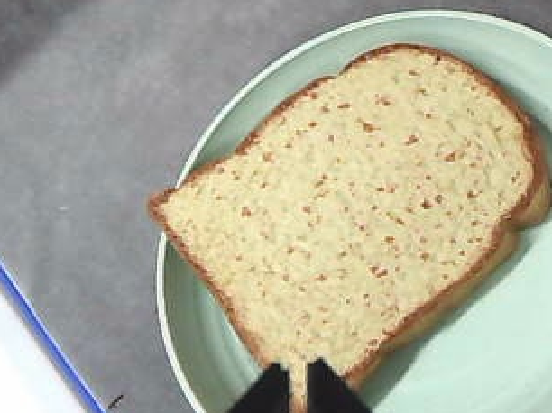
Q1. I need to know which is nearer the camera, the point at [246, 352] or the point at [141, 55].
A1. The point at [246, 352]

Q2. the depth at the point at [193, 219]?
A2. Approximately 34.1 centimeters

Q3. Quick one: depth of the point at [18, 266]?
A3. Approximately 42.0 centimeters

Q4. Give the depth of the point at [253, 69] relative to the camera.
A4. Approximately 40.5 centimeters

Q5. Is the separation between the point at [408, 247] and the camera under 60 centimeters? True or false?
A5. True

